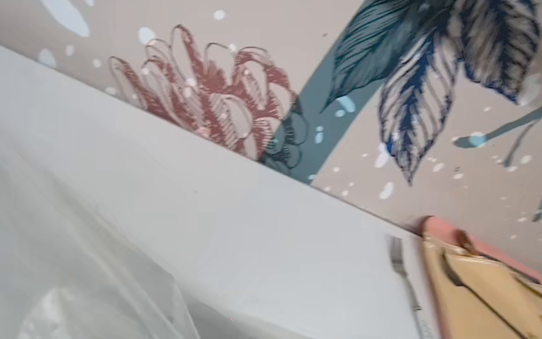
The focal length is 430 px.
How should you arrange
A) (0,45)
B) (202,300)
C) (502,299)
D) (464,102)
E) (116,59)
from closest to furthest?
(202,300), (0,45), (116,59), (464,102), (502,299)

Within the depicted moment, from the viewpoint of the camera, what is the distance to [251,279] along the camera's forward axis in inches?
17.58

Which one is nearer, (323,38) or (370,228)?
(323,38)

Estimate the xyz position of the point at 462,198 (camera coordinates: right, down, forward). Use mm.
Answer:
(291, 46, 688)

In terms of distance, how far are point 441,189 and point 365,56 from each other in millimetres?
257

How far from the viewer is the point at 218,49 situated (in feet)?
1.660

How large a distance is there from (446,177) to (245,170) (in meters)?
0.313

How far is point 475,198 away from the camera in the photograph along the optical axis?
69.0 cm

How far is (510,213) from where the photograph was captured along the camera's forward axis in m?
0.718

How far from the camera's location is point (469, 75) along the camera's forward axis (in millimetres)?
555

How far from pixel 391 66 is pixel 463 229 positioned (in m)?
0.333

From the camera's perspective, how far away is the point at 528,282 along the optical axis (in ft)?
2.455

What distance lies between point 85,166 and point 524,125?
553mm

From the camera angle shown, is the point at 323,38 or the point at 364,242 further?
the point at 364,242

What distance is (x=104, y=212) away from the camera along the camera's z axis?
1.305ft

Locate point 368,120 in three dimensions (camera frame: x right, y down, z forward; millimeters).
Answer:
(125, -57, 585)

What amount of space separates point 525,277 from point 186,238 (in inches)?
24.05

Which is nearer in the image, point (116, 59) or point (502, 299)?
point (116, 59)

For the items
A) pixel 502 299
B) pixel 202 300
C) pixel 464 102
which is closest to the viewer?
pixel 202 300

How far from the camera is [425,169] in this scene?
2.125ft

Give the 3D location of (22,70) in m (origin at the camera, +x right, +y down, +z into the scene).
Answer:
(-0.262, -0.095, 0.444)

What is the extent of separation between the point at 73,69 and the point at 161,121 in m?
0.117

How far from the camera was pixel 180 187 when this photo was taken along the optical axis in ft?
1.534
